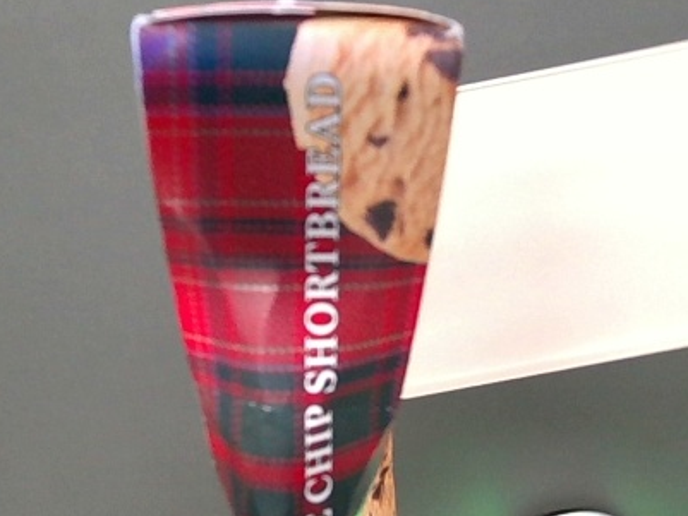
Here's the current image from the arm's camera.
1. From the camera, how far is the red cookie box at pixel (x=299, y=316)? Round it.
0.09 metres
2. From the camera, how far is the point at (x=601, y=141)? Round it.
0.53 metres
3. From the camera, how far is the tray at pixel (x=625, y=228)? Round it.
0.55 metres
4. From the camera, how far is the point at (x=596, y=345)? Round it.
0.58 metres
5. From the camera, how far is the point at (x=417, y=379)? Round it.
0.59 metres
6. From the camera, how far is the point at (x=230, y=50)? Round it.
0.08 metres
